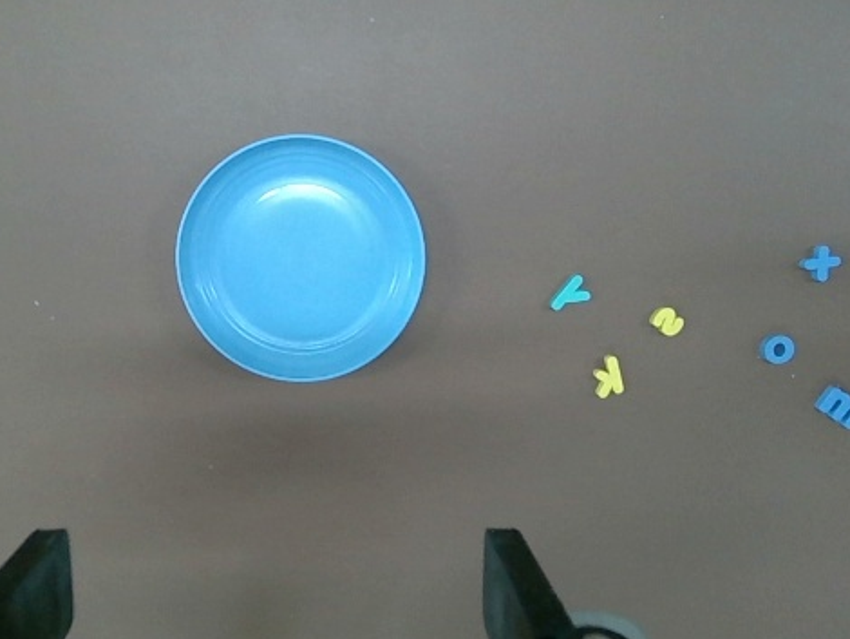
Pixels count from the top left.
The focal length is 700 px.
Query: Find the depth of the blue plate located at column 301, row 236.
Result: 57.3 cm
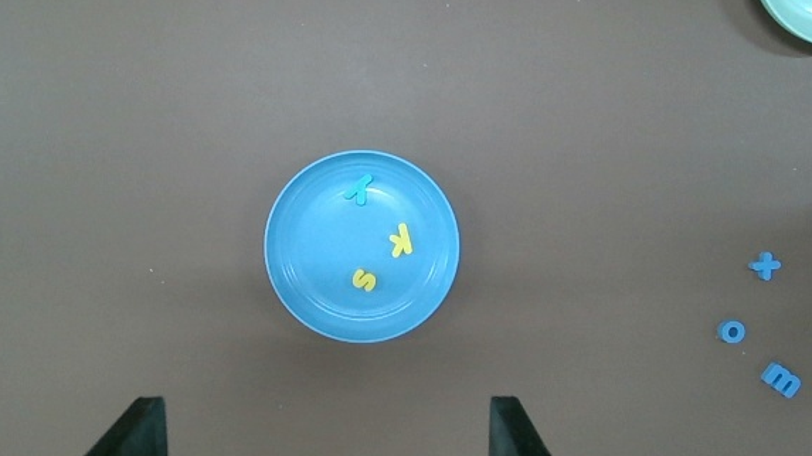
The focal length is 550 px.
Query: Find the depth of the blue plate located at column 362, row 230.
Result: 57.5 cm
